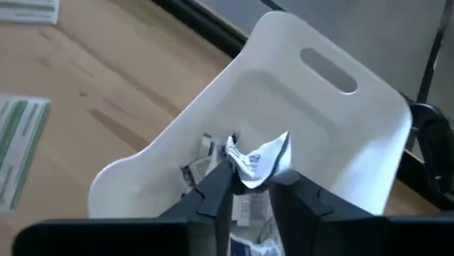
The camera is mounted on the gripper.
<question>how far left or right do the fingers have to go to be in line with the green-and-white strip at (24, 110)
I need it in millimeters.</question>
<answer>My estimate is 179mm to the left.</answer>
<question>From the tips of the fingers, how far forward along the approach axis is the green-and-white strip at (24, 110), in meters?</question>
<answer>About 0.081m.</answer>
